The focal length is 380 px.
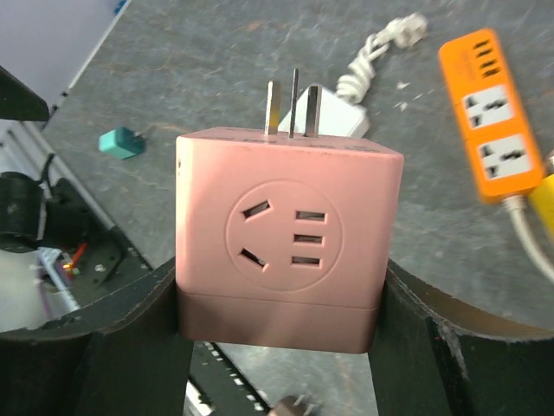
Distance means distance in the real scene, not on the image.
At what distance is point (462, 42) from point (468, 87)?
4.8 centimetres

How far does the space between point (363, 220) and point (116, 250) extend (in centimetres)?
47.9

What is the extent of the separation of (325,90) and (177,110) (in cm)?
23.4

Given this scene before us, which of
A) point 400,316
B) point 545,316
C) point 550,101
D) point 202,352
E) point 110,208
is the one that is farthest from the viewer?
point 110,208

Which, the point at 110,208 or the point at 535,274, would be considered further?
the point at 110,208

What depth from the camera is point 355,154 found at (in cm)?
9.2

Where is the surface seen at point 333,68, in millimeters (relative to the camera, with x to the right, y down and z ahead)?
(67, -164, 440)

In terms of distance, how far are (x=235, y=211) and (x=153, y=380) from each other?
0.046m

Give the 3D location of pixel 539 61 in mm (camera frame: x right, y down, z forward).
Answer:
(249, -138, 347)

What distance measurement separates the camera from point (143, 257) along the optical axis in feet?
1.636

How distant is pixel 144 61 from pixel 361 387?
544 millimetres

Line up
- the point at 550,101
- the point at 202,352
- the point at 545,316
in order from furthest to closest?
1. the point at 202,352
2. the point at 550,101
3. the point at 545,316

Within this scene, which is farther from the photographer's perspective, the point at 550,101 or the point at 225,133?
the point at 550,101

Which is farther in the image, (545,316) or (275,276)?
(545,316)

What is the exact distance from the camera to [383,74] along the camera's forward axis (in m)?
0.412

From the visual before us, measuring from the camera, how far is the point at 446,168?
0.361 metres

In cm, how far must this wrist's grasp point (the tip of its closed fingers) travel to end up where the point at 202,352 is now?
32.6

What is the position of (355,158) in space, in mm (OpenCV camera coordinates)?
(19, -12, 92)

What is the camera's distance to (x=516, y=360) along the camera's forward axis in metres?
0.047

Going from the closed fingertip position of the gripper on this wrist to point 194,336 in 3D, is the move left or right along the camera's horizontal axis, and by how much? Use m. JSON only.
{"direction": "left", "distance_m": 0.025}

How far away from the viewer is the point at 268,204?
98 mm

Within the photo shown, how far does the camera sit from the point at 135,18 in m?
0.621

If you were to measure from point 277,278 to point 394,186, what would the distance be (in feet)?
0.130

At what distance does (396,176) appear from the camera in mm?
94

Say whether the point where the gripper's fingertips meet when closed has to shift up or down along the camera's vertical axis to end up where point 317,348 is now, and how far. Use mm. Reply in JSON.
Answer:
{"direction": "down", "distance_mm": 24}

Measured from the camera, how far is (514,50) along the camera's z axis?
359 millimetres

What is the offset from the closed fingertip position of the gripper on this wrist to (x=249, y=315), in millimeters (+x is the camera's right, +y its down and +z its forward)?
(-9, 13, -43)
